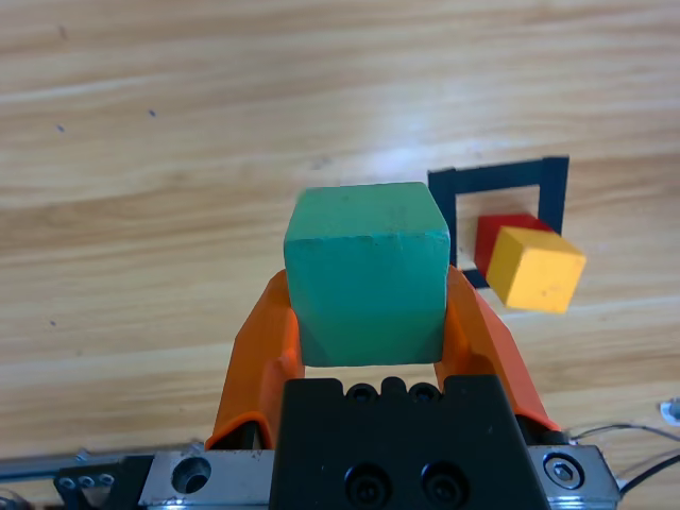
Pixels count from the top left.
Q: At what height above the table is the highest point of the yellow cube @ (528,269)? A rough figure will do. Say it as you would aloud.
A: eight centimetres
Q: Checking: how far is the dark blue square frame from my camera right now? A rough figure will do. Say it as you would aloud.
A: thirty-one centimetres
